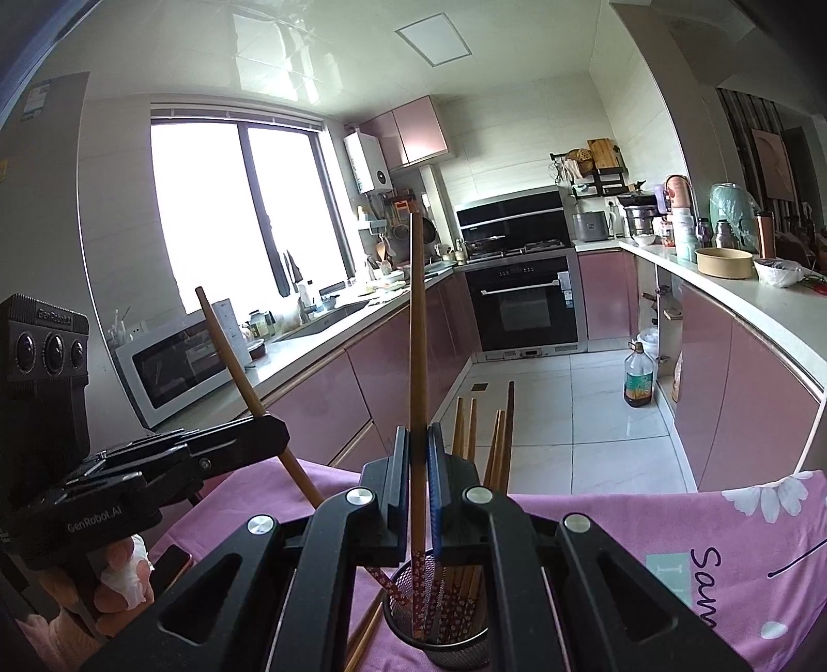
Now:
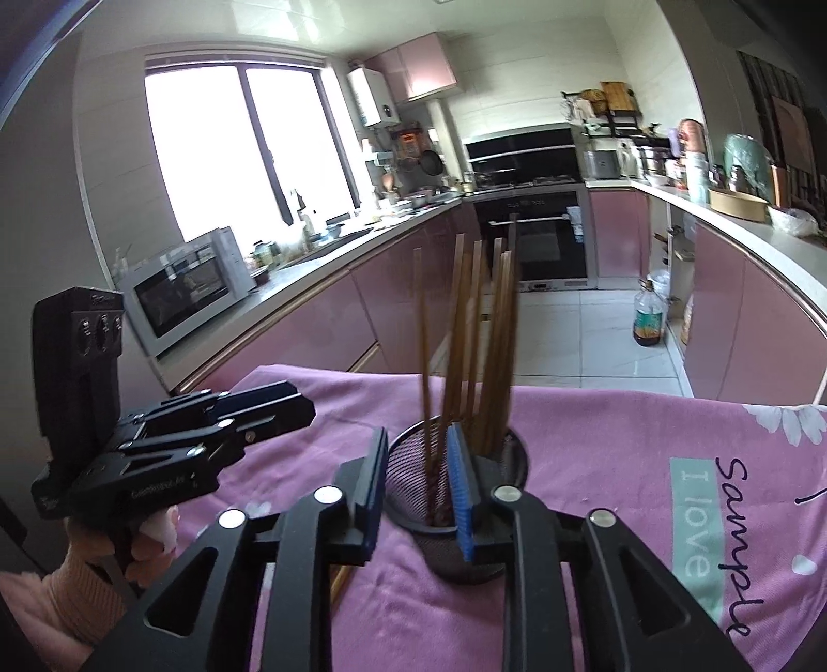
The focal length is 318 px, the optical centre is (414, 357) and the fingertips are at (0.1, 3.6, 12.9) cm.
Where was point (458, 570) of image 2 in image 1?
[455, 662]
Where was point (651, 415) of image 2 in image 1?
[631, 514]
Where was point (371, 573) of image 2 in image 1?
[379, 662]
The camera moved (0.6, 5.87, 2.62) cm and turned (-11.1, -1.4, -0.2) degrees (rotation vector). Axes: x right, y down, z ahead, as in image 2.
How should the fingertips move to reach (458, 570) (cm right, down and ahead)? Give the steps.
Same point in image 1: (455, 662)
Lens distortion: too large to triangulate
Estimated depth ≈ 16.5 cm
Right of the camera ≈ 2.7 cm
Down from the camera ≈ 13.3 cm
Offset = (right, down, depth) − fingertips = (2.7, 13.3, 16.5) − (0.1, 3.6, 12.9) = (2.6, 9.7, 3.6) cm
Is that point where the fingertips would close? no
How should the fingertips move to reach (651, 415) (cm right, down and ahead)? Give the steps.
Same point in image 1: (631, 514)
Lens distortion: too large to triangulate
Estimated depth ≈ 23.1 cm
Right of the camera ≈ 21.9 cm
Down from the camera ≈ 5.4 cm
Offset = (right, down, depth) − fingertips = (21.9, 5.4, 23.1) − (0.1, 3.6, 12.9) = (21.8, 1.8, 10.2) cm
Is that point where the fingertips would close? no
